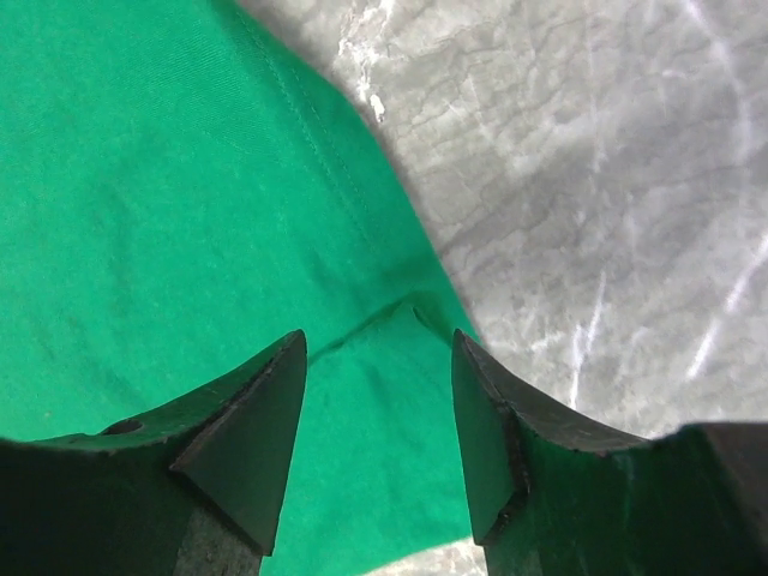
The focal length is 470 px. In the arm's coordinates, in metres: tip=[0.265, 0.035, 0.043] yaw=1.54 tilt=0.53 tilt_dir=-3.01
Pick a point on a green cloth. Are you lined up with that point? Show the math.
Green cloth: at (201, 204)
Spot straight below the gripper: (388, 304)
Error right in the image: about -0.069 m
Error up in the image: about 0.037 m
Image right, in the arm's axes = (cos(yaw), sin(yaw)) = (cos(1.54), sin(1.54)) = (0.031, 1.000)
Image up, in the arm's axes = (-sin(yaw), cos(yaw)) = (-1.000, 0.031)
Move = error right * image right + error up * image up = -0.069 * (0.031, 1.000) + 0.037 * (-1.000, 0.031) = (-0.039, -0.068) m
New position = tip + move = (0.265, 0.035) + (-0.039, -0.068) = (0.226, -0.033) m
Distance to move = sqrt((-0.039)^2 + (-0.068)^2) = 0.078 m
Lined up (within 0.02 m)? 0.078 >= 0.02, so no
